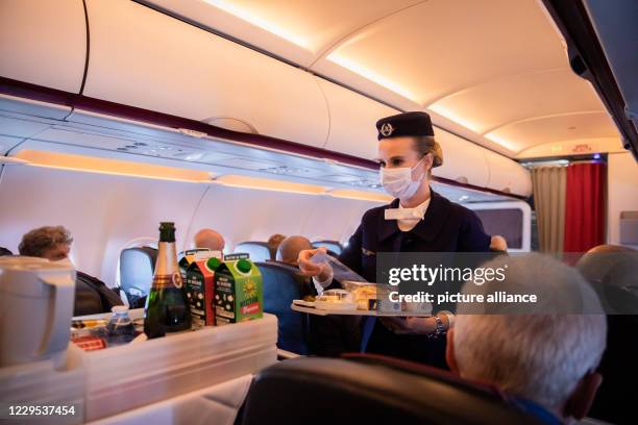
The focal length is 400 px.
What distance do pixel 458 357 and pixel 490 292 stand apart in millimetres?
203

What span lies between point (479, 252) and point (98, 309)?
87.0 inches

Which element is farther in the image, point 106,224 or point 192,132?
point 106,224

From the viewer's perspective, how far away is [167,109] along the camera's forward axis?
2.35 meters

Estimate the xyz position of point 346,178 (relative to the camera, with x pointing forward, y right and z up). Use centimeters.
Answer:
(510, 35, 43)

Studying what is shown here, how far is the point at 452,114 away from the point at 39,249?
4.63m

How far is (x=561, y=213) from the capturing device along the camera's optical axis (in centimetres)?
792

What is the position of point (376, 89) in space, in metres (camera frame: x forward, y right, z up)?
(3.83, 0.55, 1.17)

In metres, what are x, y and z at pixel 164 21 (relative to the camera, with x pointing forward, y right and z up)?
(2.26, -0.86, 1.07)

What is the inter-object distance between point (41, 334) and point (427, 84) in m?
3.91

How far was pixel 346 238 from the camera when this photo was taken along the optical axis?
28.2 ft

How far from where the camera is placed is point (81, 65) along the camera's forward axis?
191 cm

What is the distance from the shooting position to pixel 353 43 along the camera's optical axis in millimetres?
3170

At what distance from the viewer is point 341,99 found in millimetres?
3477

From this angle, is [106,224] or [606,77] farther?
[106,224]

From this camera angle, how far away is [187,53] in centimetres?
232

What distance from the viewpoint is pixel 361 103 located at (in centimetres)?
371

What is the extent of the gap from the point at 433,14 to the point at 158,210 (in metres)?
3.79

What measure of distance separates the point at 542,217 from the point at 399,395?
28.9ft

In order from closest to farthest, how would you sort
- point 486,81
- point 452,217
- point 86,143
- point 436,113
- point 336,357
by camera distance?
1. point 336,357
2. point 452,217
3. point 86,143
4. point 486,81
5. point 436,113

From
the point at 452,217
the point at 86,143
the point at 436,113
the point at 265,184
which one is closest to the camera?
the point at 452,217

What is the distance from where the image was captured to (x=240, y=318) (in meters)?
1.26

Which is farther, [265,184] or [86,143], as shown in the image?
[265,184]
